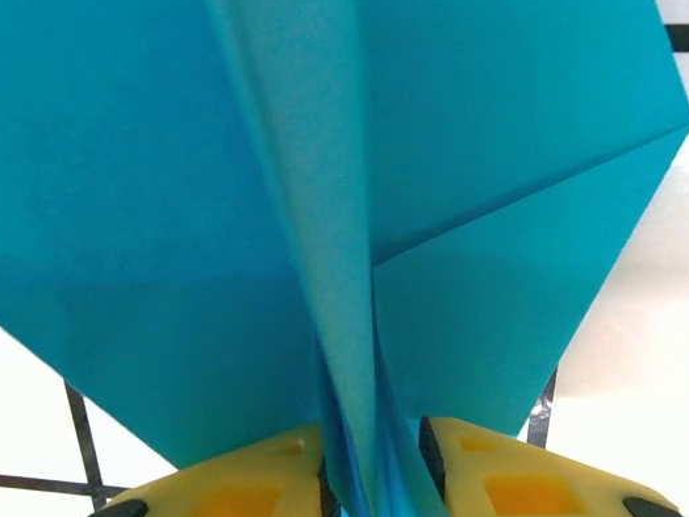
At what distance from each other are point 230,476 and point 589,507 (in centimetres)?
4.6

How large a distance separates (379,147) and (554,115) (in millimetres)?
26

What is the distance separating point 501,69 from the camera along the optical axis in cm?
7.3

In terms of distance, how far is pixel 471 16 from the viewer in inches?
2.82

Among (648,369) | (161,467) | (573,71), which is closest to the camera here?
(573,71)

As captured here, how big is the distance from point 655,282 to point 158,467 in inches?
4.39

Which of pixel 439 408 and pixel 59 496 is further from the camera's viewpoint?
pixel 59 496

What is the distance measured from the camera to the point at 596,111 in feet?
0.24

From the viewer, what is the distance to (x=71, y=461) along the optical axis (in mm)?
125

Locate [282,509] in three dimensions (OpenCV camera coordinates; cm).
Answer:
(-0.7, 3.0, 6.2)

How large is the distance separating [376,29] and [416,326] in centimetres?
4.5

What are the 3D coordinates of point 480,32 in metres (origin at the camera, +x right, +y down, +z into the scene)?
(0.019, -0.032, 0.072)

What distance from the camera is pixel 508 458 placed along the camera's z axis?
72mm

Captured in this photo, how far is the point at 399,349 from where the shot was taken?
0.09 metres

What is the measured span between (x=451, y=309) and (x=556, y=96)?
0.04 m

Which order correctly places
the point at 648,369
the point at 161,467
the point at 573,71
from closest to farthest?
the point at 573,71 → the point at 648,369 → the point at 161,467

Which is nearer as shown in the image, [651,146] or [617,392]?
[651,146]

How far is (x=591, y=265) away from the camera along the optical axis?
8.1 centimetres

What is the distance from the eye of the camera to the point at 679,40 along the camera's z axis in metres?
0.07

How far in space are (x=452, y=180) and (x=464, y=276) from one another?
15mm

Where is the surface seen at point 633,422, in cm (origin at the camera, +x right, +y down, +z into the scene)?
(5.6, 3.2, 9.8)

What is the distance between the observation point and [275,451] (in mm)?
77
